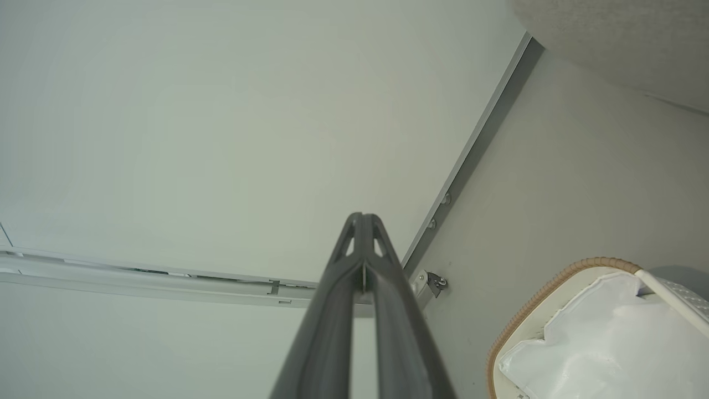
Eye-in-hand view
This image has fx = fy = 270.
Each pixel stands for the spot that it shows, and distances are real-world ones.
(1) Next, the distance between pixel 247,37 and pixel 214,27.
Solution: Approx. 5.6 centimeters
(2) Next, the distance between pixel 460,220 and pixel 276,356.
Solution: Approx. 58.5 centimeters
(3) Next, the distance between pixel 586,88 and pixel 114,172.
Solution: Approx. 94.3 centimeters
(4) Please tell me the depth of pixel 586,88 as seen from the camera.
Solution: Approx. 45.7 centimeters
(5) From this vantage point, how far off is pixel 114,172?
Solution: Approx. 57.5 centimeters
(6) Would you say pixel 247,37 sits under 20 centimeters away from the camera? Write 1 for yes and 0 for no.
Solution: 0
